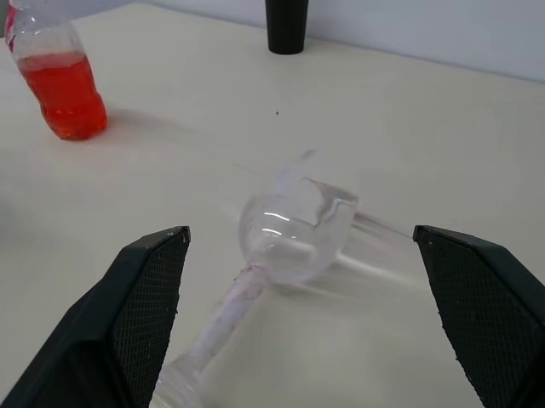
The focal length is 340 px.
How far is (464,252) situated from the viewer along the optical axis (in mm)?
79

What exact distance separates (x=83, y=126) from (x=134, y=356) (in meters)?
0.367

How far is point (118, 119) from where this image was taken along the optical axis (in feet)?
1.342

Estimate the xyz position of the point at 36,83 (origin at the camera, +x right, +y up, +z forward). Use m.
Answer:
(-0.227, 0.117, 0.320)

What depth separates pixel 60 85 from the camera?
32.9 cm

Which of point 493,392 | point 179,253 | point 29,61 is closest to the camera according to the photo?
point 493,392

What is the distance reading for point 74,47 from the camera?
1.078ft

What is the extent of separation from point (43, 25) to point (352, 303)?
36.0cm

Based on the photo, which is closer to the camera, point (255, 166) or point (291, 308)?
point (291, 308)

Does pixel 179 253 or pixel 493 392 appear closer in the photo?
pixel 493 392

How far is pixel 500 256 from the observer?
73mm

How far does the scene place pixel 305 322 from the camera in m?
0.211

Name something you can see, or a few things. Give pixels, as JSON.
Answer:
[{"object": "bowl", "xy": [294, 230]}]

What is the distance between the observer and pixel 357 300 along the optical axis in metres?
0.222

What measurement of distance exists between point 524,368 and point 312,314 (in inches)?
6.38

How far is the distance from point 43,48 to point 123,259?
0.335 meters

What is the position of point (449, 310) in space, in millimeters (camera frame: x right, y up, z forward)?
(46, -27, 85)

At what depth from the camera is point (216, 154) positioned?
1.167ft
